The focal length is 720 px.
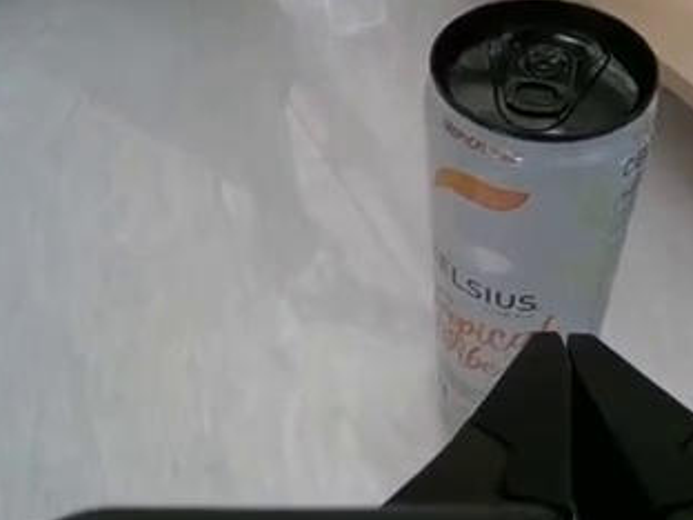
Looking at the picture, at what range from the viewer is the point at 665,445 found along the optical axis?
6.6cm

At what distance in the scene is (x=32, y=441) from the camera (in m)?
0.30

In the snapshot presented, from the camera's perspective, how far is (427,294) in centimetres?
32.3

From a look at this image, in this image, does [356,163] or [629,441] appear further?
[356,163]

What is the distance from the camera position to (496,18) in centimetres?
17.6

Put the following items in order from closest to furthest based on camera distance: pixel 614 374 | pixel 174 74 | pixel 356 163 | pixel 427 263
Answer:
pixel 614 374 < pixel 427 263 < pixel 356 163 < pixel 174 74

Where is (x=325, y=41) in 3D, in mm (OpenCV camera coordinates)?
(-11, -134, 454)

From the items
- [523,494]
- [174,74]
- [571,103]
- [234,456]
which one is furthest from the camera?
[174,74]

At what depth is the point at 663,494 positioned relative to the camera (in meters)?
0.06

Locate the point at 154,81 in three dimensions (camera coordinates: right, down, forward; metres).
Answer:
(-0.106, -0.102, 0.443)

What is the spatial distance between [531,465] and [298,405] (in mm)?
237

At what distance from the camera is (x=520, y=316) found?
0.20 m

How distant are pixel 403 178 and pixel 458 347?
0.518 feet

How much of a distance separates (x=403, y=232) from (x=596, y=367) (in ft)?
0.86

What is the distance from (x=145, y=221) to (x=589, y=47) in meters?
0.25

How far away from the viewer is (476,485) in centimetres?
6.2

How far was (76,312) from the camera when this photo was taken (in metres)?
0.34

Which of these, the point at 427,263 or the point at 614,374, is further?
the point at 427,263

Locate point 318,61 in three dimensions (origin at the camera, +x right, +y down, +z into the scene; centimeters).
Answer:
(-1.5, -11.8, 44.1)

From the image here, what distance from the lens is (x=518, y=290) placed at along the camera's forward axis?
18.9cm

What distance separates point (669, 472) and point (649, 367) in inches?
9.65

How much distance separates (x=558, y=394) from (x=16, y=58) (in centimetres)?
46.2

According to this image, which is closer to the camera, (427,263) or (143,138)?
(427,263)
